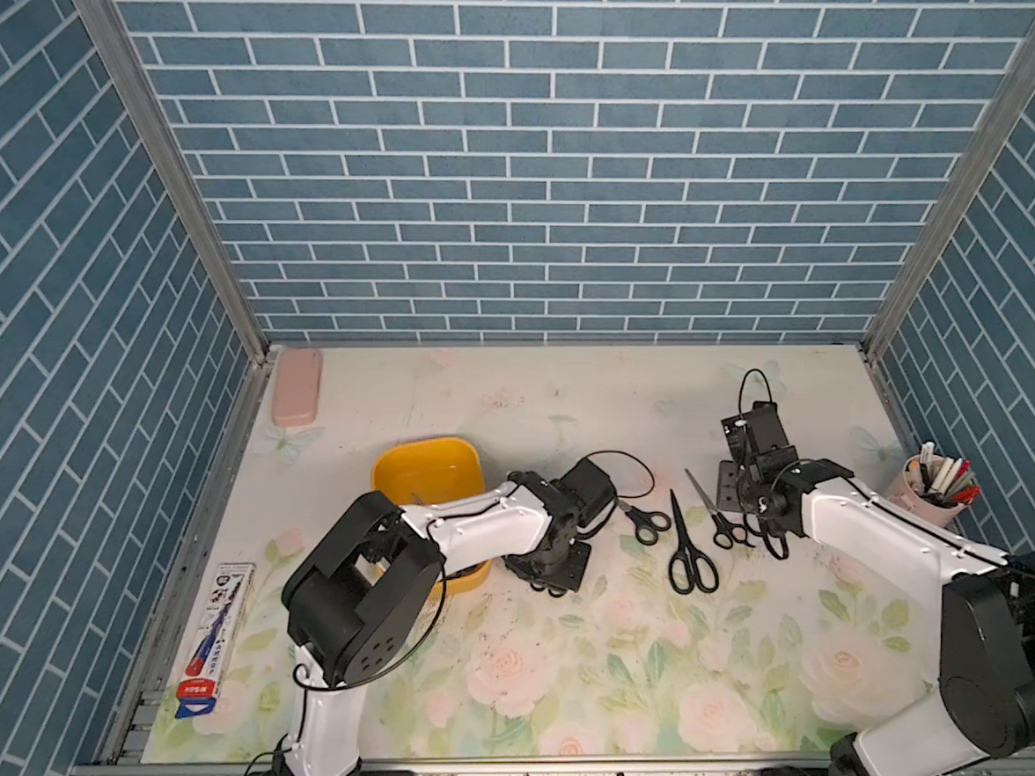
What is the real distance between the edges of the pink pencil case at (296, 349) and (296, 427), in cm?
16.9
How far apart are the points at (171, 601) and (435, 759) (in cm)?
47.3
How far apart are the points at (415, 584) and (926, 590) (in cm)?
39.8
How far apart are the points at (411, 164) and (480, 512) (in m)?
0.618
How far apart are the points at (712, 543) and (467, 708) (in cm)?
42.1
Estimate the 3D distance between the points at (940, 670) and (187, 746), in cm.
83.3
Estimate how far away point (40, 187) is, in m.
0.732
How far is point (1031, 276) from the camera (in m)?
0.880
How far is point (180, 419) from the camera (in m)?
1.017
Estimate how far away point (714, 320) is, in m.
1.238
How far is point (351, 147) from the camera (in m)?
0.963
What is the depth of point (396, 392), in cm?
116.7
